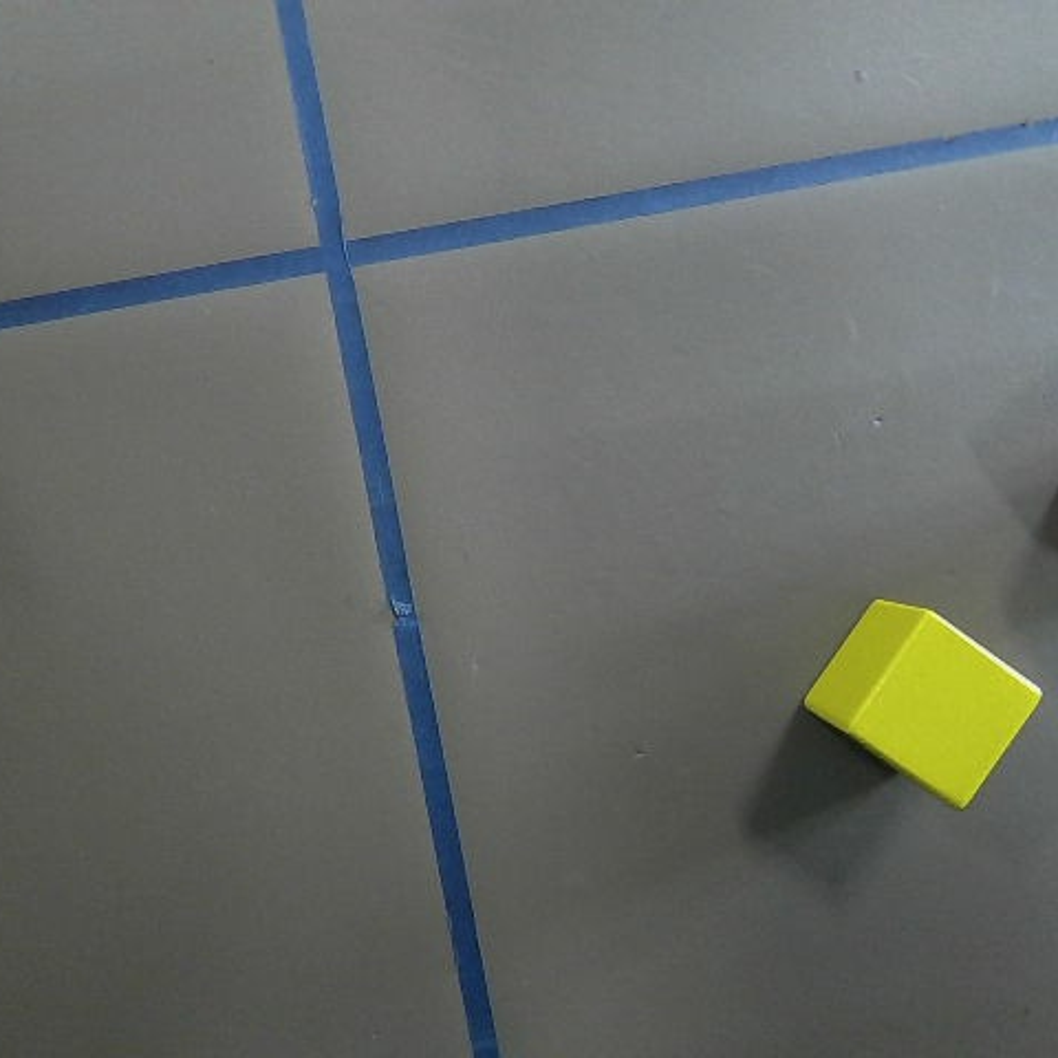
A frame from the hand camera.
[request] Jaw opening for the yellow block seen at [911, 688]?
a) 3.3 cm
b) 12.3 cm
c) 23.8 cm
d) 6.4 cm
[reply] d)
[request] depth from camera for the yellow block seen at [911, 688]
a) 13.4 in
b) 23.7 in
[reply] a)
